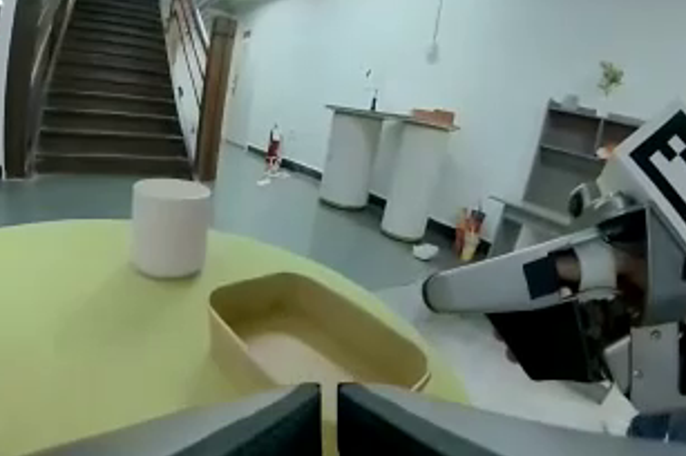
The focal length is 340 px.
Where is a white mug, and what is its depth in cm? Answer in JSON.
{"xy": [170, 229], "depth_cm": 32.4}
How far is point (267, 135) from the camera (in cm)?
430.3
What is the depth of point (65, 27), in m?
2.851
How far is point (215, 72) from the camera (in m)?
2.327
